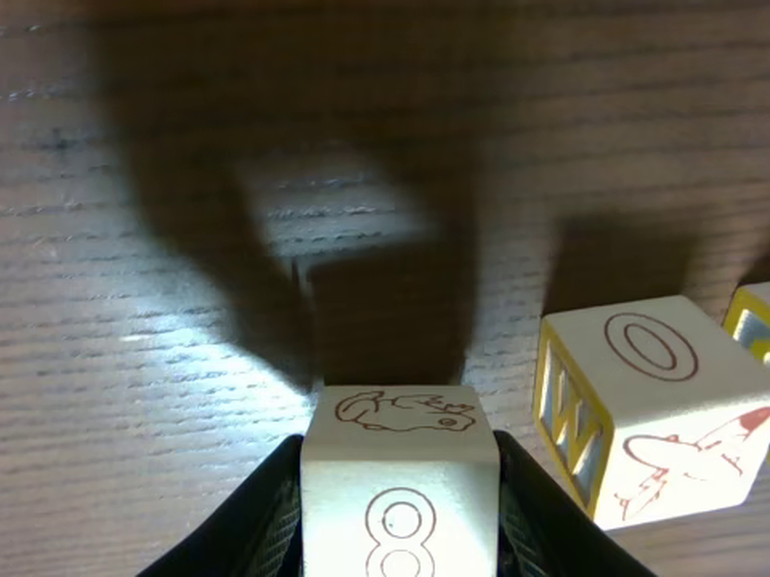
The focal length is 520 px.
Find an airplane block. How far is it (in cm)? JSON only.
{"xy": [660, 407], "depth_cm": 8.3}
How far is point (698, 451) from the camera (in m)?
0.09
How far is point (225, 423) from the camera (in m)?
0.11
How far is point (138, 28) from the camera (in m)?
0.07
